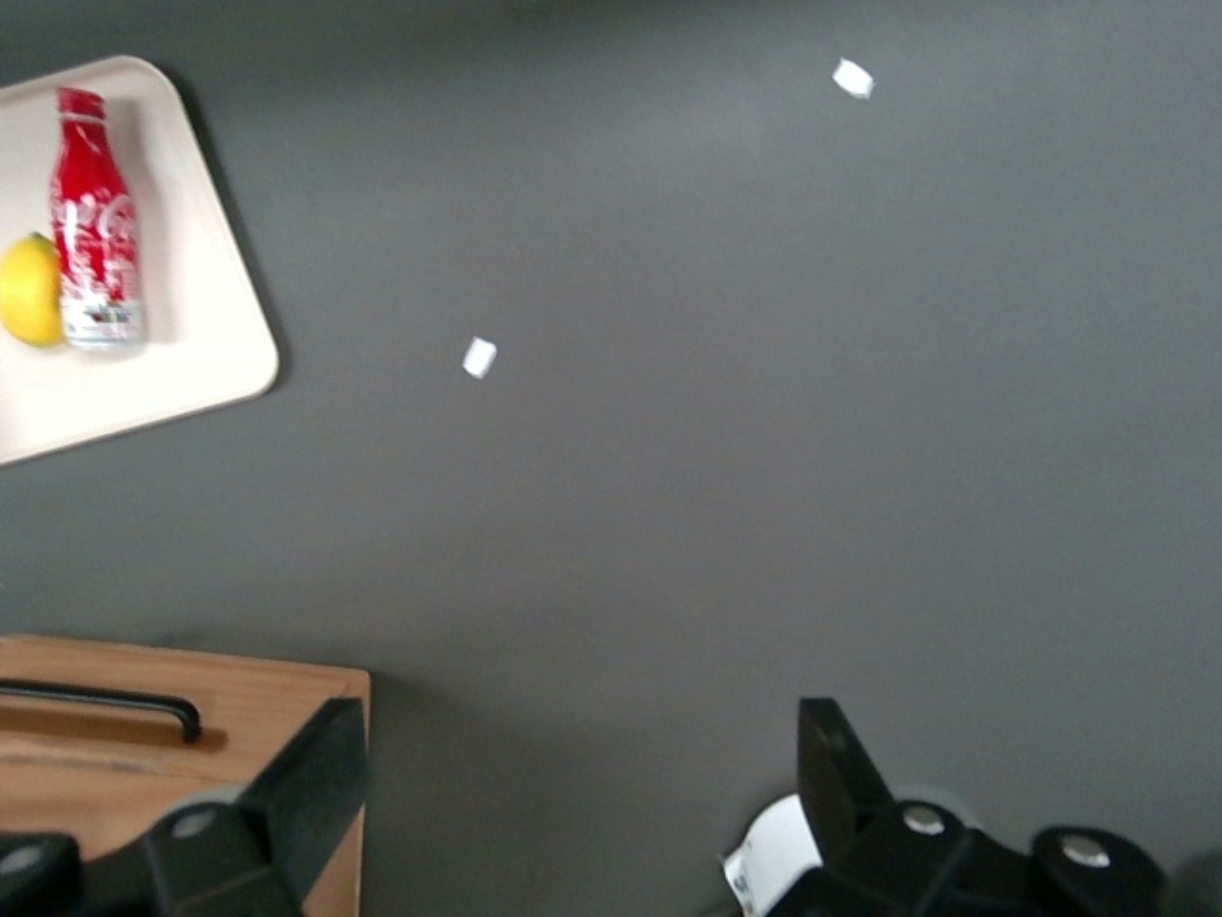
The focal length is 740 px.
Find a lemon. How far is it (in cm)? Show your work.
Pixel: (29, 285)
Endpoints: (26, 238), (32, 345)
Apparent span = sqrt((32 - 26)**2 + (345 - 238)**2) = 107 px
True span ~ 8.2 cm
Distance from the camera = focal length * true span / apparent span = 740 * 8.2 / 107 = 56.7 cm
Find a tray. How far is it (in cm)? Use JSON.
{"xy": [201, 325], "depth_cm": 60.7}
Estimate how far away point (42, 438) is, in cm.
62.2
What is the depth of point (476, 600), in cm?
67.2
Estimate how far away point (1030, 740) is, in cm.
72.8
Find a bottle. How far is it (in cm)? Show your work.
Pixel: (90, 220)
Endpoints: (84, 91), (103, 348)
Apparent span = sqrt((103 - 84)**2 + (348 - 91)**2) = 258 px
True span ~ 18.9 cm
Distance from the camera = focal length * true span / apparent span = 740 * 18.9 / 258 = 54.2 cm
